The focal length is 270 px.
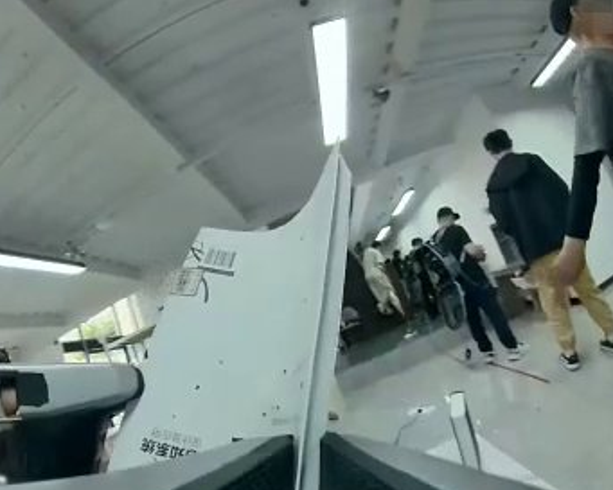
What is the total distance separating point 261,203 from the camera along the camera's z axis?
3.875 m

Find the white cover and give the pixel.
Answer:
(252, 338)

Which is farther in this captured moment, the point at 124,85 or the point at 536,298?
the point at 536,298

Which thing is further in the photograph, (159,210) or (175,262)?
(175,262)

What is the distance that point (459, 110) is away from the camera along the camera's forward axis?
3.343 m

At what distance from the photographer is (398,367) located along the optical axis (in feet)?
10.040

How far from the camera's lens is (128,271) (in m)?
3.585

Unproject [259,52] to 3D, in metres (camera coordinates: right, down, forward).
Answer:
(-0.320, -1.366, 1.787)

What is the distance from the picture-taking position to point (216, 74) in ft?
5.927

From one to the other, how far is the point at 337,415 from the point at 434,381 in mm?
1049

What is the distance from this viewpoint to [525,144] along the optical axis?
269.2 cm

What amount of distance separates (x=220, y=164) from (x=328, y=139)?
1.112m

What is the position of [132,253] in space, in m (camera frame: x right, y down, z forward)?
(-2.376, 0.046, 3.396)

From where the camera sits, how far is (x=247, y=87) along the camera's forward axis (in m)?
2.032

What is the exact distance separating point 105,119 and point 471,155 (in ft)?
13.304

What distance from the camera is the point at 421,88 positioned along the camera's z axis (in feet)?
9.026

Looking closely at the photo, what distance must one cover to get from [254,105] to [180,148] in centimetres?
69.9

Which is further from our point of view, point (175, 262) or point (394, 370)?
point (175, 262)
